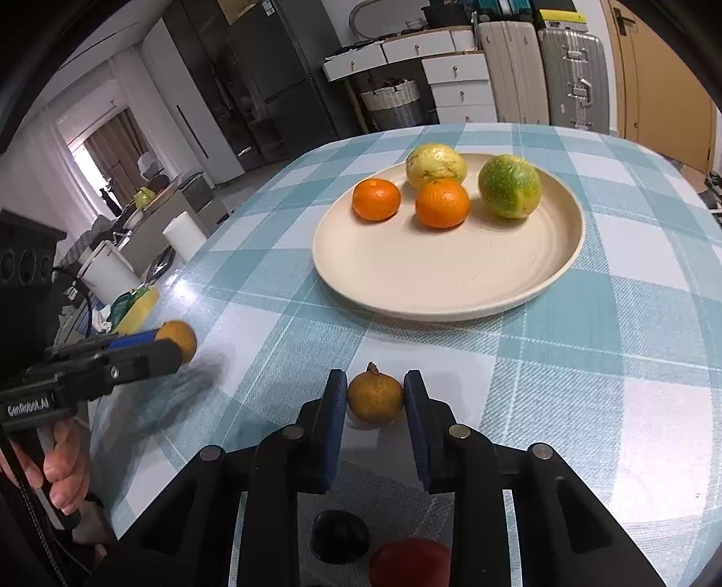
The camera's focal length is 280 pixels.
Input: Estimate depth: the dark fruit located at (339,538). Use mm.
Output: 81 mm.
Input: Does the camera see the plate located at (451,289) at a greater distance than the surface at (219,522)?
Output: Yes.
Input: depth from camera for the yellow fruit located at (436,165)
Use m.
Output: 0.196 m.
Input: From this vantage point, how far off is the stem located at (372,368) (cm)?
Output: 12.5 cm.
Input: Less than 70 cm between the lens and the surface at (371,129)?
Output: No.
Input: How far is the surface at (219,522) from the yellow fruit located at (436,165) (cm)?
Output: 24.3 cm.
